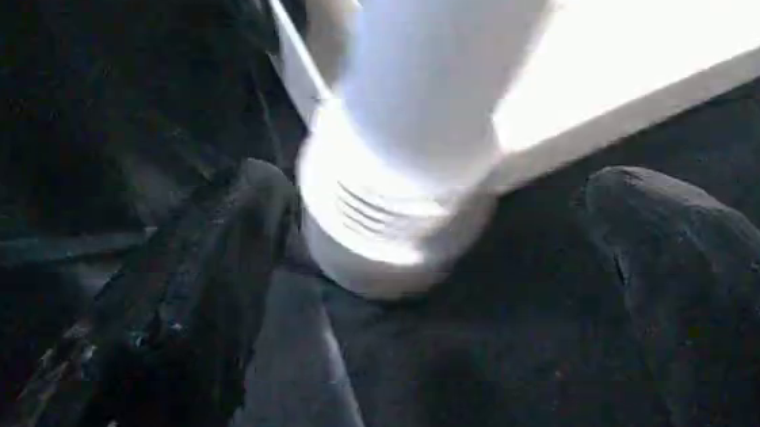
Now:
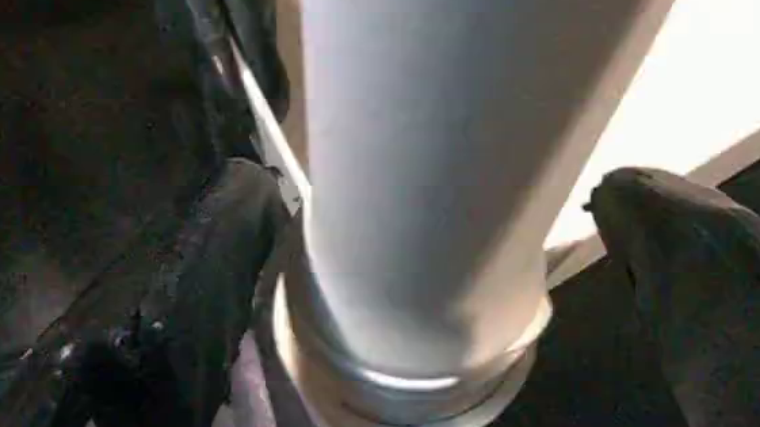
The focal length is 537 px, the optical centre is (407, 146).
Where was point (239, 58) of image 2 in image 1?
out of view
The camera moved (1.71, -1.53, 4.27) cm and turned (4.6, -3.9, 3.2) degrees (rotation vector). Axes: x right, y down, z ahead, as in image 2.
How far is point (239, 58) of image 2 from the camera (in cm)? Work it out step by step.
Same point in image 1: out of view, so can't triangulate
Depth by eye ≈ 19.7 cm
